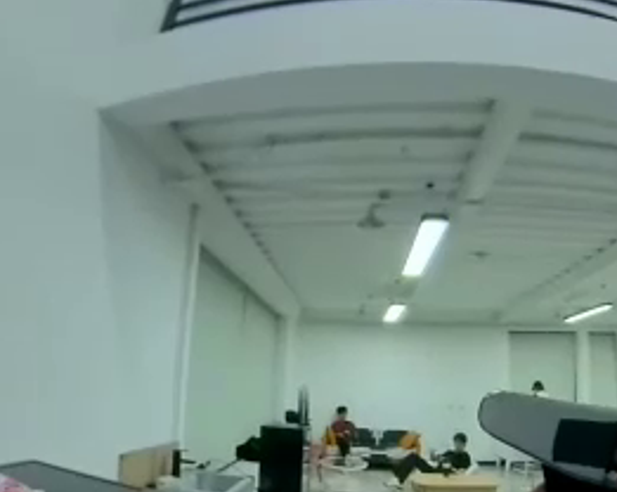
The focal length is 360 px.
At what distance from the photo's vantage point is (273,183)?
9.239ft

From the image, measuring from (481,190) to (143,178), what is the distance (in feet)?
7.03

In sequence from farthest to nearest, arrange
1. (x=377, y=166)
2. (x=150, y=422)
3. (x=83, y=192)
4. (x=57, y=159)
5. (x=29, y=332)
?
(x=377, y=166) → (x=150, y=422) → (x=83, y=192) → (x=57, y=159) → (x=29, y=332)

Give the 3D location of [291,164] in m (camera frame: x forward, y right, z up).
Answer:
(2.566, -0.112, 0.578)

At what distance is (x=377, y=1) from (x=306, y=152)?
1.07 meters

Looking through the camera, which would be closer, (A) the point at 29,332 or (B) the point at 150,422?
(A) the point at 29,332

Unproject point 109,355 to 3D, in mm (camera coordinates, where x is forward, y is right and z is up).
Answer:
(1567, -997, -523)

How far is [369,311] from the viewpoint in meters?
5.44

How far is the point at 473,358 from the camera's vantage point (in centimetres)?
527.3

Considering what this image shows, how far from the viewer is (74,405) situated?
50.18 inches

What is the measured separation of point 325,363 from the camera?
17.925 feet

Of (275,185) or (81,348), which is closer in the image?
(81,348)

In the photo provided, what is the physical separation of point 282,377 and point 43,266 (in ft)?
14.27

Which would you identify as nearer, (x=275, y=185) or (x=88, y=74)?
(x=88, y=74)

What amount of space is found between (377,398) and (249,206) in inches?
145.65

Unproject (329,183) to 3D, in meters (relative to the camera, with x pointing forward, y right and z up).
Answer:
(2.779, 0.163, 0.478)

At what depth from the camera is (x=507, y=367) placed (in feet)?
16.98

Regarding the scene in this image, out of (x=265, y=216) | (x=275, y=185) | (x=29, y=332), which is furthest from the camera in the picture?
(x=265, y=216)

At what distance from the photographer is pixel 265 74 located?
152.1 centimetres

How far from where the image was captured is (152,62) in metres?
1.68

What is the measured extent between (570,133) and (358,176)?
141.6cm

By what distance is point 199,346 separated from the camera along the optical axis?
9.370 ft

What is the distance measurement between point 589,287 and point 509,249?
2013mm
